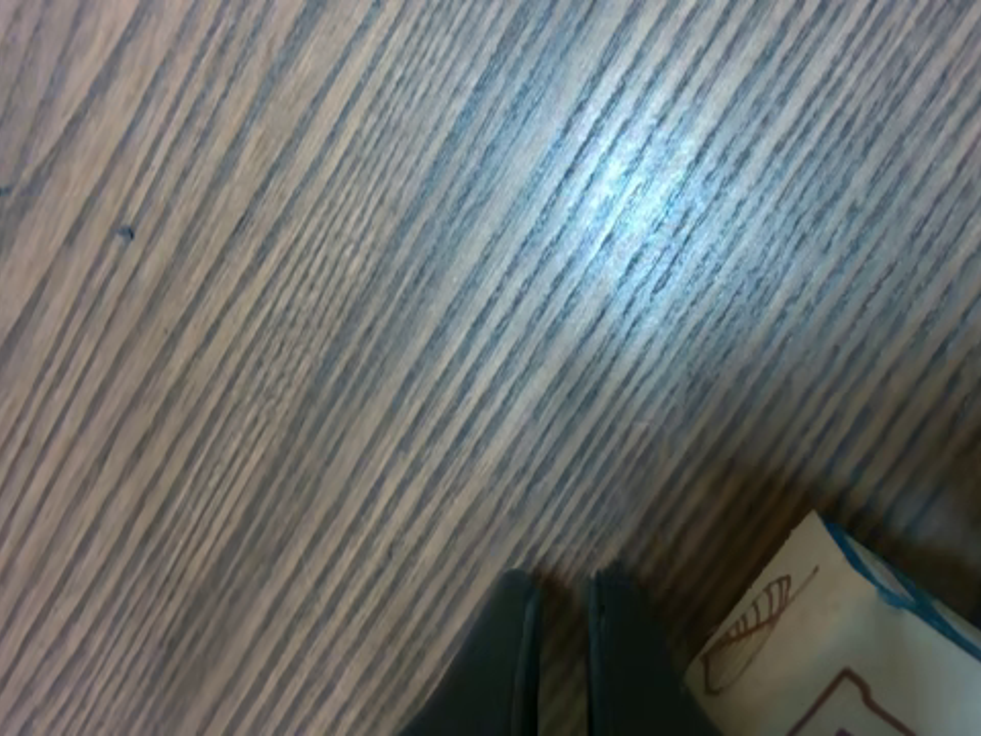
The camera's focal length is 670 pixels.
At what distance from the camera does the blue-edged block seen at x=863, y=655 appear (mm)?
Maybe 66 millimeters.
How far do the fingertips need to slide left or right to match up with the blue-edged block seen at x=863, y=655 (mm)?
Close to 32 millimeters to the right.
